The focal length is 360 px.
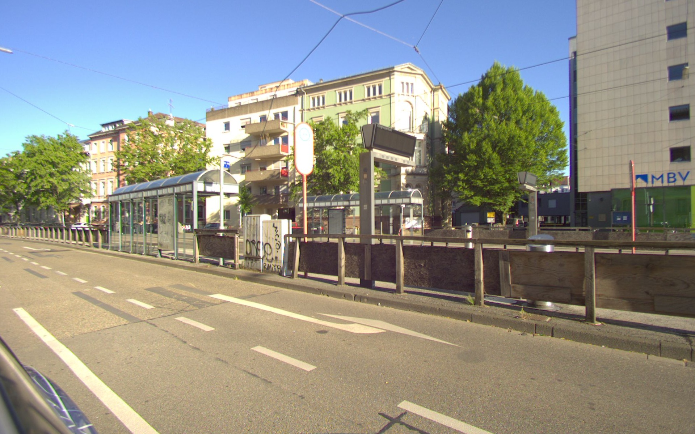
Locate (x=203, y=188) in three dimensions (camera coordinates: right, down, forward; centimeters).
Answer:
(-449, -86, 1173)

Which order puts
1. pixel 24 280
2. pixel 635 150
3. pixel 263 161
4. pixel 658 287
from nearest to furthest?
pixel 658 287
pixel 24 280
pixel 635 150
pixel 263 161

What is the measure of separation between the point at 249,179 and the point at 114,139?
30998 mm

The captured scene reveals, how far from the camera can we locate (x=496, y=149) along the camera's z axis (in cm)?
3304

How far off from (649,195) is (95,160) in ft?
239

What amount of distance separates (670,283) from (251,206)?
1595 inches

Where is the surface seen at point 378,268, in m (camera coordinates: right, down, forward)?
(0.69, 0.97, 6.85)

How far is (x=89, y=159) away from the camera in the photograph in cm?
5836

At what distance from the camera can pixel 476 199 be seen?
1157 inches

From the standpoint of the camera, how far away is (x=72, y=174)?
55.1 meters

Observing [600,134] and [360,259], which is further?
[600,134]

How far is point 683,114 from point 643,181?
8.31 m

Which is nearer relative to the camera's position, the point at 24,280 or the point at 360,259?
the point at 360,259

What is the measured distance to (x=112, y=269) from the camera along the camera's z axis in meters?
11.4

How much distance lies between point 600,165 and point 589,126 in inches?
144

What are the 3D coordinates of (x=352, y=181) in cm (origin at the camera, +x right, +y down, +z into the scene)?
(88, -280, 3054)

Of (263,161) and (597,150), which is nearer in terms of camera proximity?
(597,150)

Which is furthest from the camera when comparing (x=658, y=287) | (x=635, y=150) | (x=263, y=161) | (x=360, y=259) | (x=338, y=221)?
(x=263, y=161)

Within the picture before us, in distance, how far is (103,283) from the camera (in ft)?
28.8

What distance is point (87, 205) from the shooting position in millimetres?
61267

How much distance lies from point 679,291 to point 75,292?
10212mm

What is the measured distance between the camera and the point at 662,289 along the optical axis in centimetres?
416

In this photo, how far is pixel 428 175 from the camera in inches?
1553
